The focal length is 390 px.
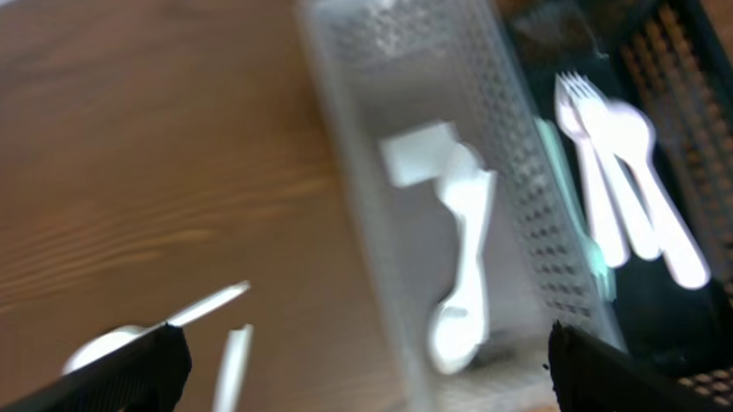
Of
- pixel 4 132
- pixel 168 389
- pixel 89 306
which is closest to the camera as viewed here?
pixel 168 389

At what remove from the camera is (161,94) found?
0.398m

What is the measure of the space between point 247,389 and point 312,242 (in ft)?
0.468

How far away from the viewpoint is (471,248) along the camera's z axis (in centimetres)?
33.0

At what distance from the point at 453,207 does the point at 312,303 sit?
0.150 meters

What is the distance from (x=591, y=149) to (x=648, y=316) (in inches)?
5.52

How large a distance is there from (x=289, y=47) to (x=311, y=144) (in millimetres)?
106

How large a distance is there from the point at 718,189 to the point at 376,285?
10.26 inches

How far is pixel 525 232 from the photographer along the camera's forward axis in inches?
12.46

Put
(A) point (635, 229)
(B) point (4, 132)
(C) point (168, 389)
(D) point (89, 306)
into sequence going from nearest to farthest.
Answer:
(C) point (168, 389) < (A) point (635, 229) < (D) point (89, 306) < (B) point (4, 132)

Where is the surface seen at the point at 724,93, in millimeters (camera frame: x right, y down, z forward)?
(226, -71, 244)

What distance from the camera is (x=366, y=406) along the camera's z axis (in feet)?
1.061

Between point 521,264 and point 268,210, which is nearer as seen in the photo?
point 521,264

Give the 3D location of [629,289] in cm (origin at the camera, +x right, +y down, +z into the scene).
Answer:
(21.2, 6.8, 30.8)

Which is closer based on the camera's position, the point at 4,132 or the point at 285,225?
the point at 285,225

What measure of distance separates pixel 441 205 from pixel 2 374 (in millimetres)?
454

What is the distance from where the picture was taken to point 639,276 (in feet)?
1.013

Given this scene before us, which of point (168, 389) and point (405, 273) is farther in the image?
point (405, 273)

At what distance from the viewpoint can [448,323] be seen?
0.324m

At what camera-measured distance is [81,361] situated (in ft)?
1.192

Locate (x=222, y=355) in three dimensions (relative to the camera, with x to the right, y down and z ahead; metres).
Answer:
(-0.131, 0.135, 0.347)

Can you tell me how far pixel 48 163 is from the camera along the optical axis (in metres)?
0.404

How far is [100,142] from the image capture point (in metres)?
0.399
